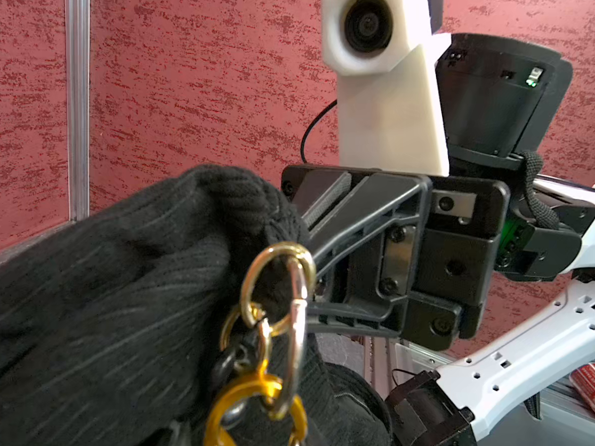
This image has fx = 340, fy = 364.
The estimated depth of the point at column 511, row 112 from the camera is 20.9 centimeters.
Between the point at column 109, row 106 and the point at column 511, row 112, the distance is 74.5 centimeters.
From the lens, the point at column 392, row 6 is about 13.0 centimeters away.
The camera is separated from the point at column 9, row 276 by 6.7 centimeters.
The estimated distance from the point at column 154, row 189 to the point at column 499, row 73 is 19.5 centimeters.
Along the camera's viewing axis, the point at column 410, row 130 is 16.1 centimeters out.
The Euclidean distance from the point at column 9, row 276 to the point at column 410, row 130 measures 15.5 centimeters.
